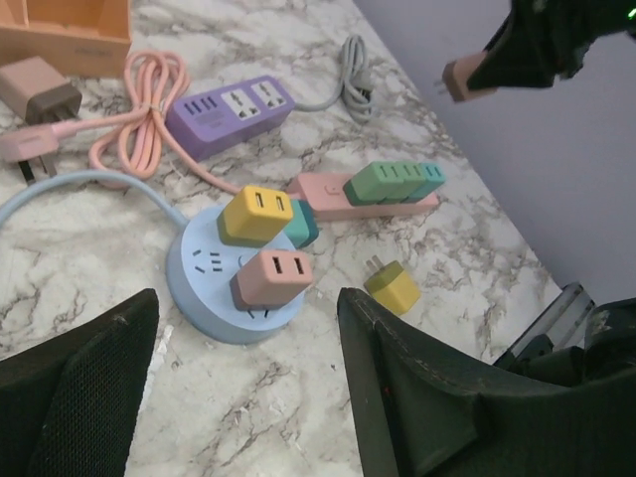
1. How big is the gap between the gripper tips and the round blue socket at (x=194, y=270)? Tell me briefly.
About 16.0 cm from the round blue socket at (x=194, y=270).
